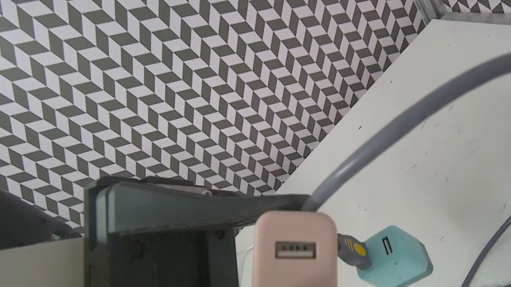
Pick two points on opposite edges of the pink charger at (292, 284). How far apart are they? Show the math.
Actual size ≈ 2.7 cm
Edges: (252, 284), (337, 286)
Size in the image = sqrt((337 - 252)^2 + (286 - 284)^2) = 85 px
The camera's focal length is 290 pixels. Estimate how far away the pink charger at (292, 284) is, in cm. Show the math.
Distance = focal length * actual size / size in the image = 290 * 2.7 / 85 = 9.2 cm
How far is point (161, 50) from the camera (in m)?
0.53
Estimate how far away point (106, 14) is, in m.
0.48
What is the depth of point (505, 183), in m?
0.32
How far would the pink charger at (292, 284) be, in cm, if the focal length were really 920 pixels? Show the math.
Distance = focal length * actual size / size in the image = 920 * 2.7 / 85 = 29.2 cm
